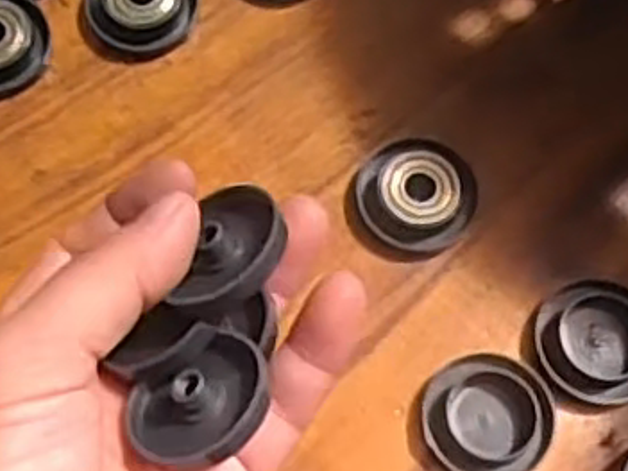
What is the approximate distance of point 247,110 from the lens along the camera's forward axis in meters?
0.31

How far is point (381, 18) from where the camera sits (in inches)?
12.83

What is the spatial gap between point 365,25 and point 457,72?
0.099ft

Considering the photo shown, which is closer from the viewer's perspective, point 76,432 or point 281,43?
point 76,432

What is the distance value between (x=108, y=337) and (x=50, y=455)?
29 mm

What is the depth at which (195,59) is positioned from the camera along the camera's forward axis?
0.32 metres

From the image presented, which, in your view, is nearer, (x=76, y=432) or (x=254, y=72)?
(x=76, y=432)

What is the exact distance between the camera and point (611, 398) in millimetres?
286

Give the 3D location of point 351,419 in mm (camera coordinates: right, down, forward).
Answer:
(10, 48, 283)

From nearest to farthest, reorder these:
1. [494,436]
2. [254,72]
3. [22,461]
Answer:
[22,461] → [494,436] → [254,72]

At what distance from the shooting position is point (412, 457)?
0.28 meters

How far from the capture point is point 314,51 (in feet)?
1.05

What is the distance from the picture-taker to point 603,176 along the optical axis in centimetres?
31.2

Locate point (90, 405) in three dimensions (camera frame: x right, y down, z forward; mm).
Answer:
(-43, 33, 208)

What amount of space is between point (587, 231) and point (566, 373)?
0.04 m

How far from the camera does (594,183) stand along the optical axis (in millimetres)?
311

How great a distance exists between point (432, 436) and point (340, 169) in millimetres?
79

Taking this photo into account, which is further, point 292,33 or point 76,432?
point 292,33

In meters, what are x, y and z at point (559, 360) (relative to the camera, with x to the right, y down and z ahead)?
(0.063, 0.032, 0.285)

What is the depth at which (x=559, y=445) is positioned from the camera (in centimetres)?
28.1

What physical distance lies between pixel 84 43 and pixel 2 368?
14.5 cm

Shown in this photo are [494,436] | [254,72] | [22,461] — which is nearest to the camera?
[22,461]
